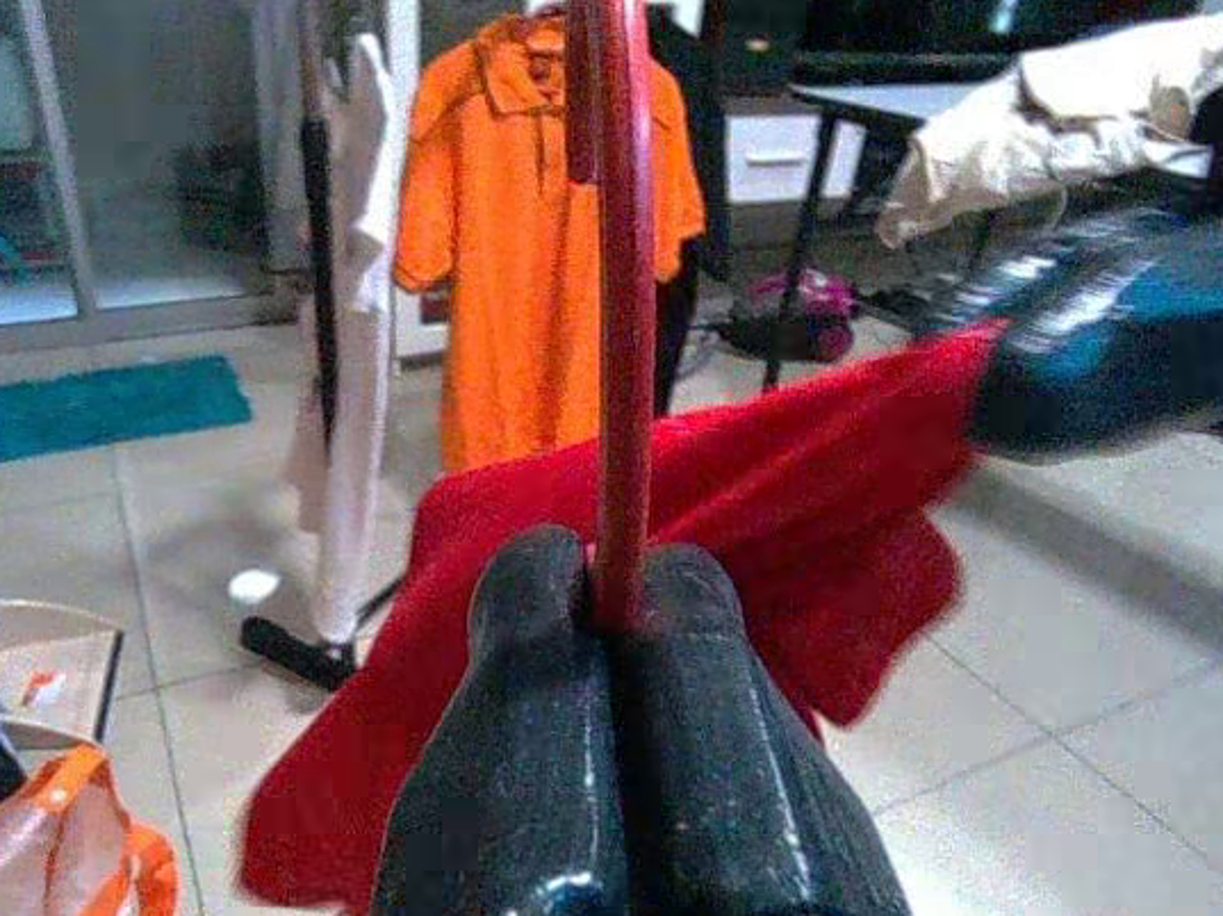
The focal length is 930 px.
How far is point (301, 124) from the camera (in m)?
0.894
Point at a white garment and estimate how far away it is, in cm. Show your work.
Pixel: (340, 484)
Edges: (322, 636), (367, 34)
Apparent span = sqrt((367 - 322)^2 + (636 - 34)^2) = 604 px
Real span ≈ 67.8 cm
Distance from the camera = focal length * real span / apparent span = 930 * 67.8 / 604 = 104.4 cm
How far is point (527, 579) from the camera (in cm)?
8.2
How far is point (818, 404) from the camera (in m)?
0.128
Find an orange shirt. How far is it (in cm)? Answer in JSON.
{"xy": [497, 219], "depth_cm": 129.9}
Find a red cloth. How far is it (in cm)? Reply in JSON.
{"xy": [805, 484], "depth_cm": 12.5}
